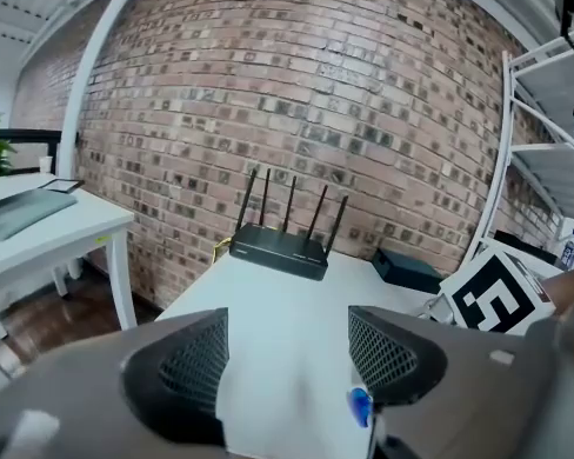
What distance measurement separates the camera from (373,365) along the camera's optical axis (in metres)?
0.07

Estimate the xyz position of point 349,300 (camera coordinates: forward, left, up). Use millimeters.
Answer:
(383, -144, -165)

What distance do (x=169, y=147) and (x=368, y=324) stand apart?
0.86m

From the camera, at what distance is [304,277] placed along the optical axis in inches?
16.76

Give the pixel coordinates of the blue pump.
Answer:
(356, 406)

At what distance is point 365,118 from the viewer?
52.3cm

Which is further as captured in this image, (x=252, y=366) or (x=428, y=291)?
(x=428, y=291)

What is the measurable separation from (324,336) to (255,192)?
517mm

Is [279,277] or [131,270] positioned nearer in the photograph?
[279,277]

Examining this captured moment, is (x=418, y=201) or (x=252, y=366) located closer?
(x=252, y=366)

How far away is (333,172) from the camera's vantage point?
588mm

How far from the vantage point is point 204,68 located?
523mm

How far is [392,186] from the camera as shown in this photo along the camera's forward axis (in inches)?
22.60

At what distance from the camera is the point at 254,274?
1.255 feet

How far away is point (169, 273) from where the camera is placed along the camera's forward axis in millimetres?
805

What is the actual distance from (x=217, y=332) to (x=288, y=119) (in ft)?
2.12

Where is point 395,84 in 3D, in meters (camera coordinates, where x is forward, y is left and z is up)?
(0.469, -0.395, 0.526)

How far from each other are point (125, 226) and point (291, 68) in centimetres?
76.5
